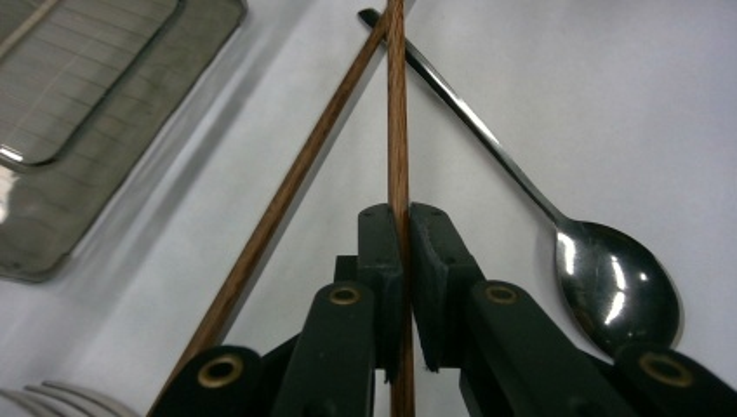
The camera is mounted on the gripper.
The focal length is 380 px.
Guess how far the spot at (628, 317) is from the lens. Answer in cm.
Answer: 12.3
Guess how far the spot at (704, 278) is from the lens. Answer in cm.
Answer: 13.4
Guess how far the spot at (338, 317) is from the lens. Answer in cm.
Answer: 6.4
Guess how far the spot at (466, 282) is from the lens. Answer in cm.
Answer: 7.2
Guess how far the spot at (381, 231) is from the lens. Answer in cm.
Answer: 9.0
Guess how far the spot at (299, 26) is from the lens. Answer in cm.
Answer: 18.0
